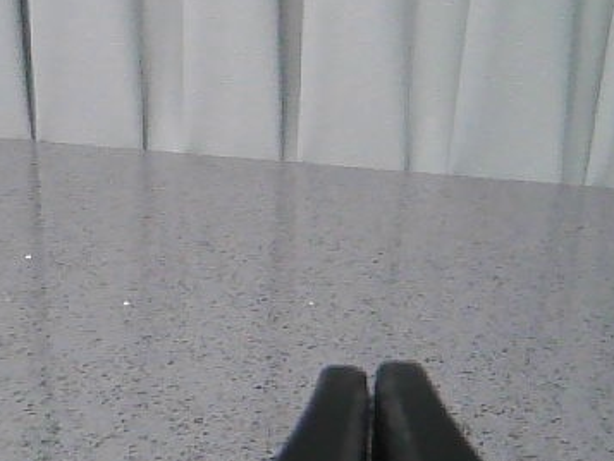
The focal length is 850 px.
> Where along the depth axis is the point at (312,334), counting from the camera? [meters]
0.450
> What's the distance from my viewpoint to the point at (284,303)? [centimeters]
48.5
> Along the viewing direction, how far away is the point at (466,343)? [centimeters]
45.0
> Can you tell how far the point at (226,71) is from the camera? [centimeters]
76.3
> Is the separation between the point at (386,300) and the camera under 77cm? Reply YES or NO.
YES
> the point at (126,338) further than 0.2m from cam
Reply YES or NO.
YES
